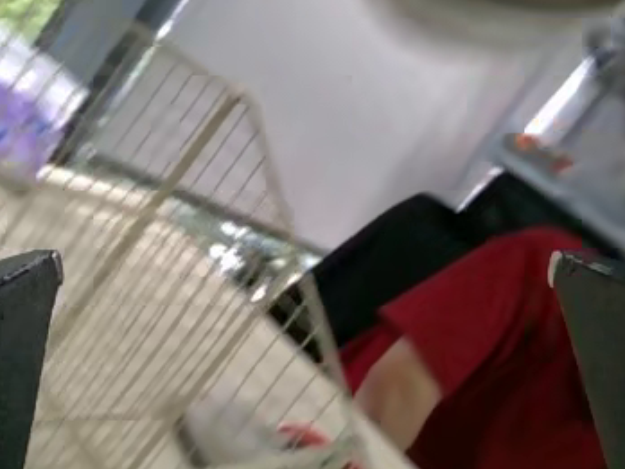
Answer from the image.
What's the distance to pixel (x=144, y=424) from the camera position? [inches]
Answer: In this image, the depth of pixel (x=144, y=424) is roughly 17.0 inches.
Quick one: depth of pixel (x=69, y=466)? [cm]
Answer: In camera coordinates, pixel (x=69, y=466) has a depth of 36.6 centimeters.
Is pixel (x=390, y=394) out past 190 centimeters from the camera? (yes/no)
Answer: No.
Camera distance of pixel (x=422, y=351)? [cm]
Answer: Pixel (x=422, y=351) lies at roughly 88.8 centimeters from the camera.
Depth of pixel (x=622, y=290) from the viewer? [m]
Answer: Pixel (x=622, y=290) lies at roughly 0.089 meters from the camera.
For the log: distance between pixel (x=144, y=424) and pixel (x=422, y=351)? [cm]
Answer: The actual distance between pixel (x=144, y=424) and pixel (x=422, y=351) is close to 51.4 centimeters.
